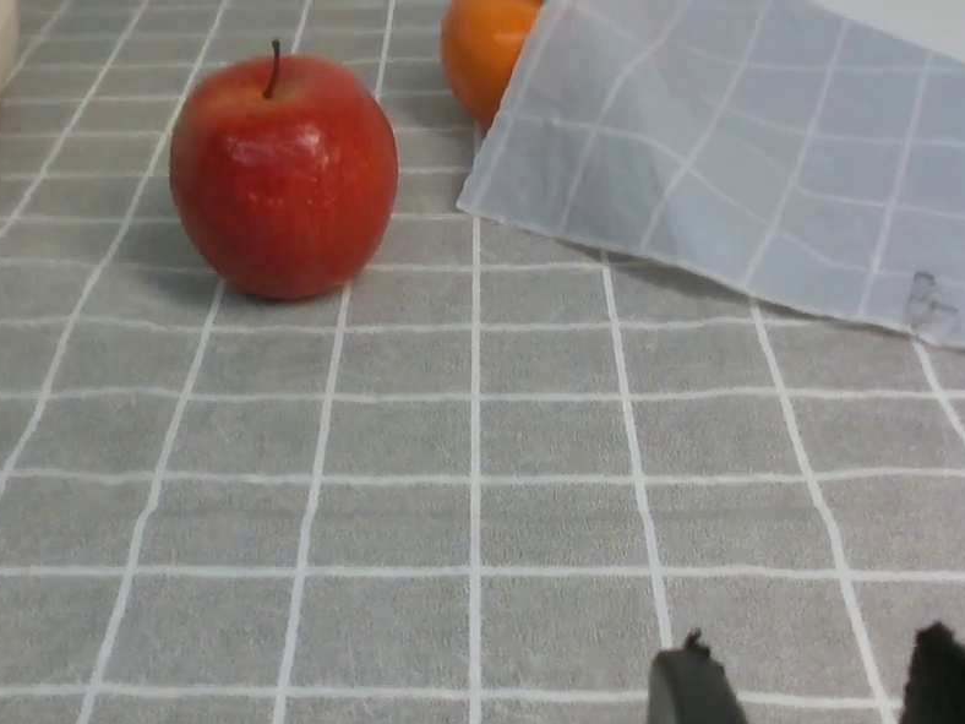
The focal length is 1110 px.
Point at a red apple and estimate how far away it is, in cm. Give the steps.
Pixel: (281, 145)
Opposite edges: (227, 67), (345, 282)
Span in the image = √((345 − 227)² + (282 − 67)²) = 245 px
True span ≈ 8.4 cm
Distance = focal length × true span ÷ span in the image = 1110 × 8.4 ÷ 245 = 38.1 cm
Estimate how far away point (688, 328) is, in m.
0.384
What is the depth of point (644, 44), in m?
0.449
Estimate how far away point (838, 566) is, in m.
0.298
